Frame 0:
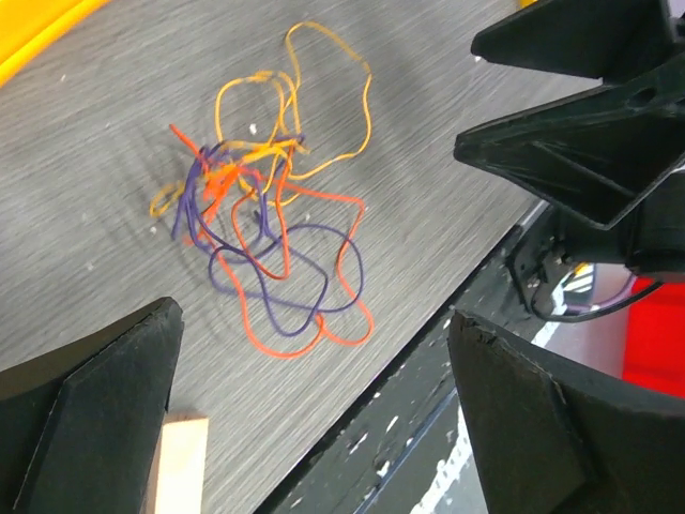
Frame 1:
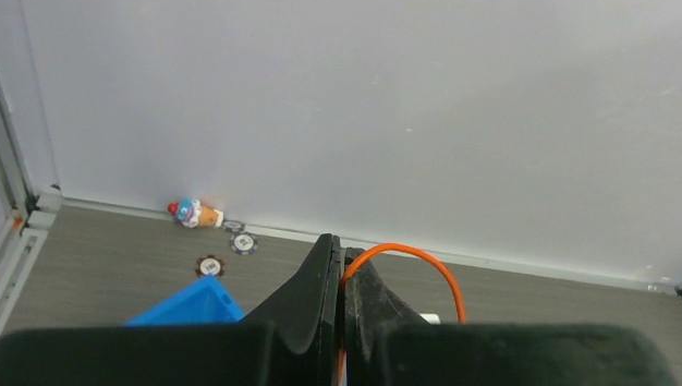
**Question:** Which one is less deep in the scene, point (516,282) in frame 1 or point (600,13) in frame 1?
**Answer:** point (600,13) in frame 1

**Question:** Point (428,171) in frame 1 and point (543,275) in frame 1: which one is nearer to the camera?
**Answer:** point (428,171) in frame 1

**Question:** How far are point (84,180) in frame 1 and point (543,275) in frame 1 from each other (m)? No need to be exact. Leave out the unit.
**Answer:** 0.76

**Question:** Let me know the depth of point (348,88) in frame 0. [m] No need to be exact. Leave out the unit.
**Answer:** 0.30

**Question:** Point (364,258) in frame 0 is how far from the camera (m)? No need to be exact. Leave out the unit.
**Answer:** 0.32

